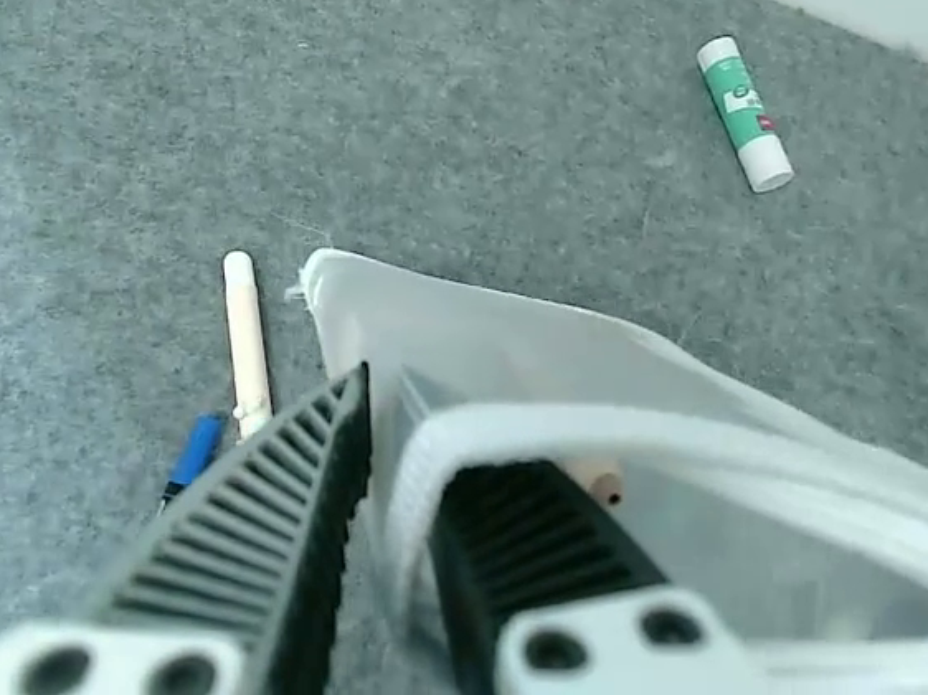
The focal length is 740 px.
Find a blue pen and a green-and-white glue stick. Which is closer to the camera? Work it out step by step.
Blue pen: at (208, 430), depth ≈ 30.4 cm
Green-and-white glue stick: at (750, 129), depth ≈ 41.4 cm
Depths: 30.4 < 41.4
Answer: blue pen
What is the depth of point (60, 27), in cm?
36.1
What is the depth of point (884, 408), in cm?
39.2
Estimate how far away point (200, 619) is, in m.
0.079
